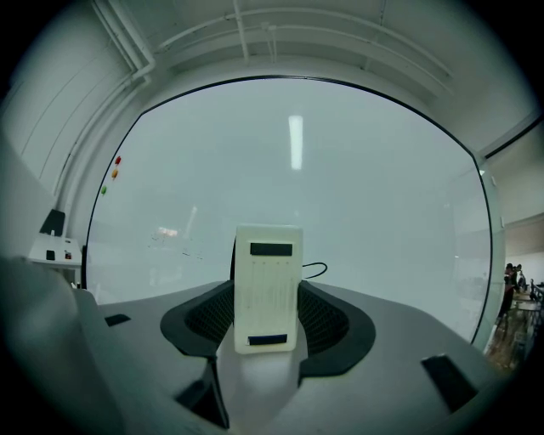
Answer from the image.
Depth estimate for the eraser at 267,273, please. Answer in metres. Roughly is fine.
approx. 0.09 metres
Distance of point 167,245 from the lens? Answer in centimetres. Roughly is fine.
approx. 14 centimetres
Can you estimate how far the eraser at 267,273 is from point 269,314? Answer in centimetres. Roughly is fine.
approx. 3 centimetres
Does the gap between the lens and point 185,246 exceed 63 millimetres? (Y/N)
Y
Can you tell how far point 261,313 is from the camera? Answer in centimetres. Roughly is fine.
approx. 8 centimetres
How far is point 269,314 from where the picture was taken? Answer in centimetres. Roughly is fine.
approx. 8 centimetres
